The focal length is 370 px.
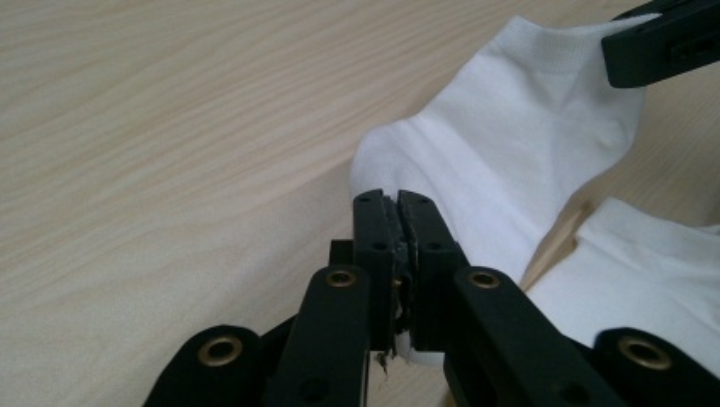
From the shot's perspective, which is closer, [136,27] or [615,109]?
[615,109]

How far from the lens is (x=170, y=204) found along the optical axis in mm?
159

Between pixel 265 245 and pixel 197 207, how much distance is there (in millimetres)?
35

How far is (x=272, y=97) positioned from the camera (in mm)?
201

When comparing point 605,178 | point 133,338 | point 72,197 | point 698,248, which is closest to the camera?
point 133,338

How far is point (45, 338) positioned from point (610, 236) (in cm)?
23.9

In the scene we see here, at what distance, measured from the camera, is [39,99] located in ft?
0.576

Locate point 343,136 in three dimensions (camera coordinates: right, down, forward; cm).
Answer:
(-0.9, -3.6, 19.5)

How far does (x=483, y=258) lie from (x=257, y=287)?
0.091 metres

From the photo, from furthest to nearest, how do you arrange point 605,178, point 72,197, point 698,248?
point 605,178
point 698,248
point 72,197

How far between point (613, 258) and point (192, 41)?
253 mm

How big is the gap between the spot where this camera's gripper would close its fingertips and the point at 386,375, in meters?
0.060

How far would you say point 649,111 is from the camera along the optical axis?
0.821 ft

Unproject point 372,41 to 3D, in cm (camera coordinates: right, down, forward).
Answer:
(0.8, -10.7, 24.1)

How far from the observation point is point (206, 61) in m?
0.207

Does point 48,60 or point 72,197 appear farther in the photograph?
point 48,60

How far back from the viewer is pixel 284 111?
197 mm

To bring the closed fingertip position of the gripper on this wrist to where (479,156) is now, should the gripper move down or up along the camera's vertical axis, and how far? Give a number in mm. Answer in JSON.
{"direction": "up", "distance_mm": 29}

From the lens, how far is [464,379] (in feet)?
0.223

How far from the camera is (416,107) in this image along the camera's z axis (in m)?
0.215

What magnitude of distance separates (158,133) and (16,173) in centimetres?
5.7

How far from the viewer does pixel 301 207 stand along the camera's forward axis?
6.63 inches

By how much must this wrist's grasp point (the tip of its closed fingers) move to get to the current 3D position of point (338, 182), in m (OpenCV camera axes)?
(-0.020, -0.018, 0.066)

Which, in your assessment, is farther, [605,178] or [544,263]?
[605,178]

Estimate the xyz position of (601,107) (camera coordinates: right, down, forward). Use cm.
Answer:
(10.8, -4.3, 16.4)

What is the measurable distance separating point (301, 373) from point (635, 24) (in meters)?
0.176

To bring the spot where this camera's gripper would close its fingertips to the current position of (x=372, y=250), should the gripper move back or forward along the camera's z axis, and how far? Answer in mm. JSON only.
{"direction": "back", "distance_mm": 38}
